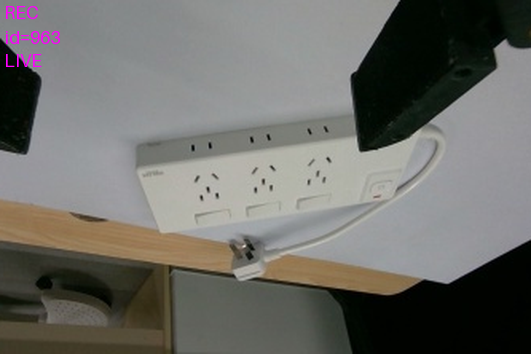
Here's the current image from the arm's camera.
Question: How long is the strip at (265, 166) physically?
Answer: 20.9 cm

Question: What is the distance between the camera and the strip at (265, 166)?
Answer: 25.9 cm

